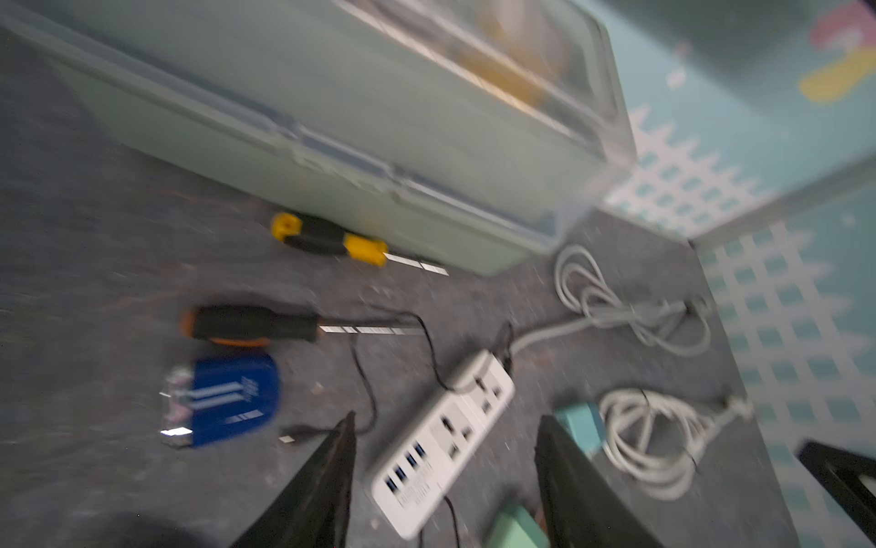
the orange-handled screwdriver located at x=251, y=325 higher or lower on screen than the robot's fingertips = Higher.
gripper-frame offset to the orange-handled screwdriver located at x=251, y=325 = 15 cm left, 6 cm down, 13 cm forward.
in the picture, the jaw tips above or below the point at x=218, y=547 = Above.
